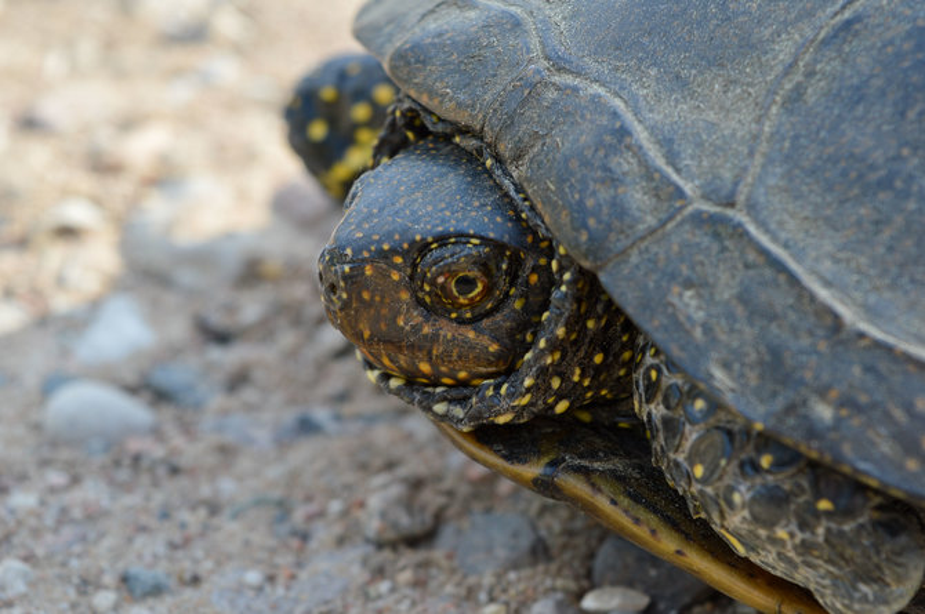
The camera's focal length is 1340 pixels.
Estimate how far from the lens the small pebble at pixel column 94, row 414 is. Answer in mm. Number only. 169
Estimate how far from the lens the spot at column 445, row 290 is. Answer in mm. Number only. 134
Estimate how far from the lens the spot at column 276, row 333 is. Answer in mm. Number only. 195
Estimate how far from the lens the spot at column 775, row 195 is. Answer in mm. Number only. 121
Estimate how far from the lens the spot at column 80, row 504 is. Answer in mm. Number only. 159
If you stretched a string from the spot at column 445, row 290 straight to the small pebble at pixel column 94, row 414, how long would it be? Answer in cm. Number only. 5.9
